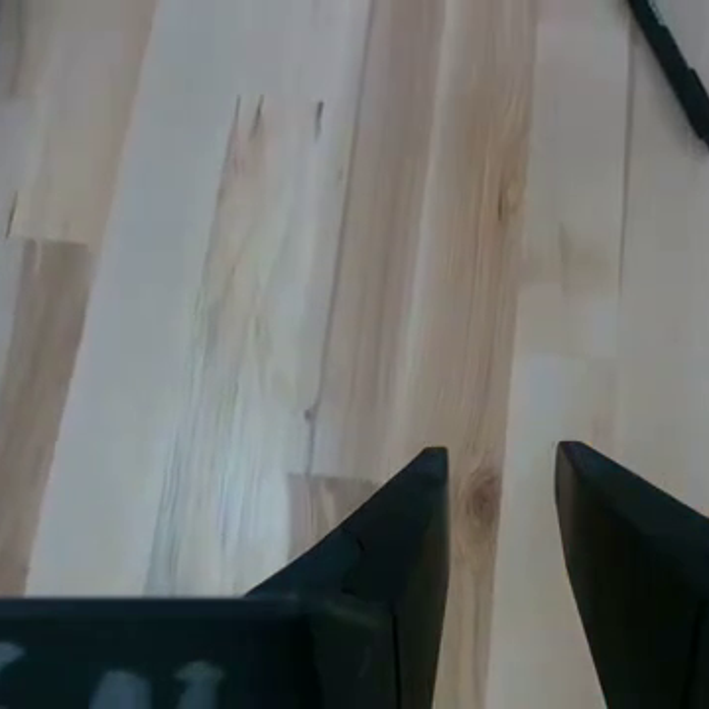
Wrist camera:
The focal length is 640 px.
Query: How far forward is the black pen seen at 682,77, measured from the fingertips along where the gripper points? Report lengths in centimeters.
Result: It's 22 cm.
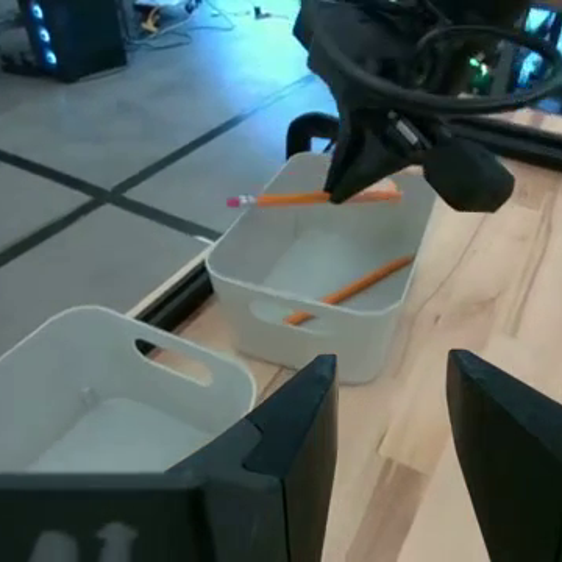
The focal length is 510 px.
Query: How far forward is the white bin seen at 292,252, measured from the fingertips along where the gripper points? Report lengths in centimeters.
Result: It's 37 cm.
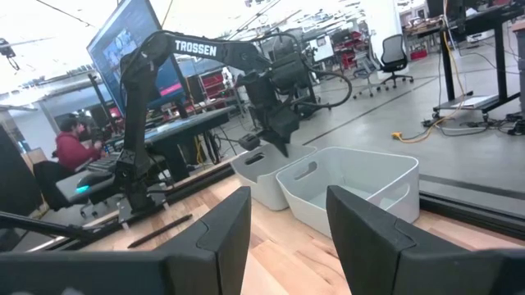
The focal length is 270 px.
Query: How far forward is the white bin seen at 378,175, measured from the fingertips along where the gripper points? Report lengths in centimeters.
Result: It's 29 cm.
